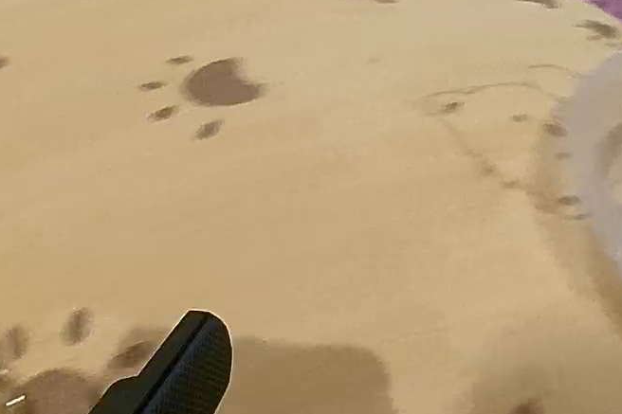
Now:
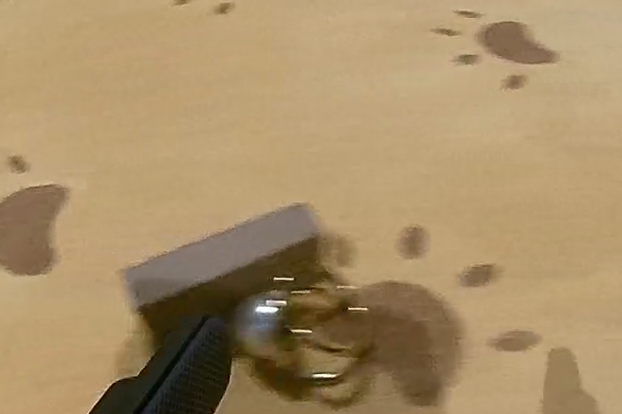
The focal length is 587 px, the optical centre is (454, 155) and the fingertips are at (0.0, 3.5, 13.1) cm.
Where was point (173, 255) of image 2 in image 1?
out of view
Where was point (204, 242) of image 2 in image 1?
out of view
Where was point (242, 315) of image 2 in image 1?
out of view
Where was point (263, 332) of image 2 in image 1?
out of view
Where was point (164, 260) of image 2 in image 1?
out of view
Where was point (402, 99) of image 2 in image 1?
[92, 171]
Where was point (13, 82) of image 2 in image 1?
out of view
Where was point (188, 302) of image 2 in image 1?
out of view
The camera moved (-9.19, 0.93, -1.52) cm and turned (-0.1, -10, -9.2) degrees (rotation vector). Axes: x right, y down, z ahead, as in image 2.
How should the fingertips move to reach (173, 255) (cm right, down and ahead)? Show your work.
In image 1: out of view, so can't triangulate
Depth ≈ 14.8 cm
Right of the camera ≈ -7.8 cm
Down from the camera ≈ 2.8 cm
From the fingertips = (right, down, depth) − fingertips = (-7.8, 2.8, 14.8) − (0.0, 3.5, 13.1) = (-7.8, -0.7, 1.7) cm
Would closing now pinch that exact spot? no
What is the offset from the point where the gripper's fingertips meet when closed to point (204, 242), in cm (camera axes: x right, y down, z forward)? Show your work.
In image 1: out of view, so can't triangulate
Depth ≈ 15.4 cm
Right of the camera ≈ -7.1 cm
Down from the camera ≈ 2.5 cm
From the fingertips = (right, down, depth) − fingertips = (-7.1, 2.5, 15.4) − (0.0, 3.5, 13.1) = (-7.1, -1.0, 2.3) cm
Would closing now pinch that exact spot? no
